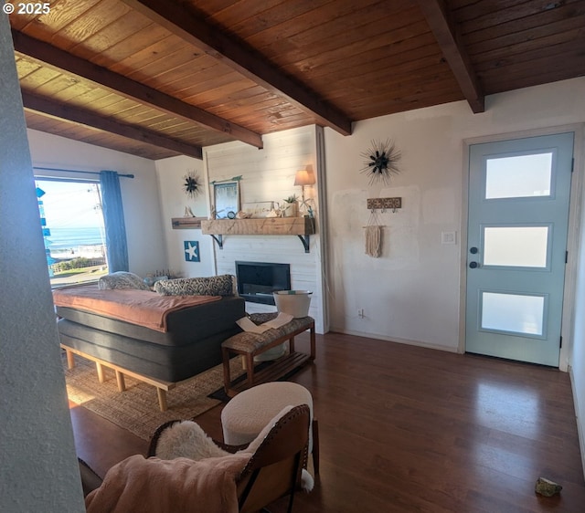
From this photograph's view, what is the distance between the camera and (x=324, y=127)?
3865mm

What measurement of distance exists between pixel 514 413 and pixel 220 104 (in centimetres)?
369

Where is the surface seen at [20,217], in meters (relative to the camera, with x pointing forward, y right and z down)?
(0.48, -0.39, -0.06)

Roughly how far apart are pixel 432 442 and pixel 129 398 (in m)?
2.36

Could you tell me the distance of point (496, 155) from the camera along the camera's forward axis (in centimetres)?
299

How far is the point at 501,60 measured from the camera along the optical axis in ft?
7.97

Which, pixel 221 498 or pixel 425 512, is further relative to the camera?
pixel 425 512

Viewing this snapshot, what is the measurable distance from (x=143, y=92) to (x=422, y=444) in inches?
141

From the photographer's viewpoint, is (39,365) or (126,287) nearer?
(39,365)

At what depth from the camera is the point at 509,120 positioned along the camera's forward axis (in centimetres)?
290

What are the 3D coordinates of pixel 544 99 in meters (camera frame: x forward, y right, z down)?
(2.75, 2.10, -1.31)

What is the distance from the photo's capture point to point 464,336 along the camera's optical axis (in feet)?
10.9

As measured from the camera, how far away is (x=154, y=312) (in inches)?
93.3

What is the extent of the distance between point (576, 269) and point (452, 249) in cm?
95

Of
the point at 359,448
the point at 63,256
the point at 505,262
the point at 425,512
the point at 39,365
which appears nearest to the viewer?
the point at 39,365

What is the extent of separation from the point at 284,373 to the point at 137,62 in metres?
2.89

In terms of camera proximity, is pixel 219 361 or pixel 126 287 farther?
pixel 126 287

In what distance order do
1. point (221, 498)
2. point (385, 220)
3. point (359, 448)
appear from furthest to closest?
point (385, 220), point (359, 448), point (221, 498)

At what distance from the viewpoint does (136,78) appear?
2.90 meters

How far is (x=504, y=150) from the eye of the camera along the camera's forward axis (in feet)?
9.68

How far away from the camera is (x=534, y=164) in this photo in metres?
2.85

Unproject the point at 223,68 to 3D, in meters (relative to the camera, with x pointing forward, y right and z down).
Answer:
(2.70, -0.56, -1.54)

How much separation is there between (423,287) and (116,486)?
316 cm
